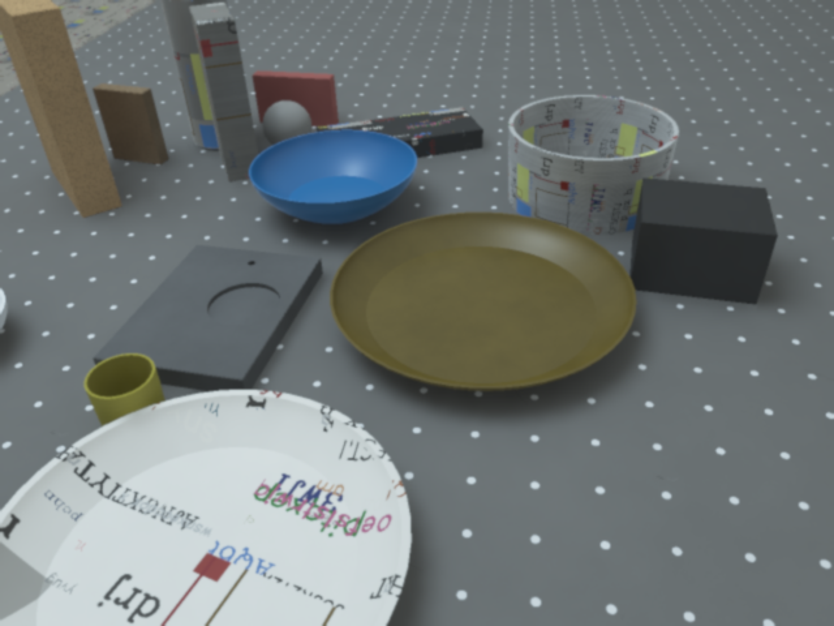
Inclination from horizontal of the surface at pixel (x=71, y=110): 90°
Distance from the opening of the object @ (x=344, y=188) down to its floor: 3 cm
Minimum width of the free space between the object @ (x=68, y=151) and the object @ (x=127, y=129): 2 cm
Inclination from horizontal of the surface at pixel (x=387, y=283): 1°
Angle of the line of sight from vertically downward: 53°
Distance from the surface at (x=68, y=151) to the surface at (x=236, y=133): 12 cm
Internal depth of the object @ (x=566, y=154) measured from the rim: 6 cm
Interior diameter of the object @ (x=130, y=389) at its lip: 3 cm
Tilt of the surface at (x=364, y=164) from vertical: 50°
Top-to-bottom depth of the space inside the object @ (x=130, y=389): 3 cm
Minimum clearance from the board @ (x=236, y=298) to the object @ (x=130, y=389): 1 cm
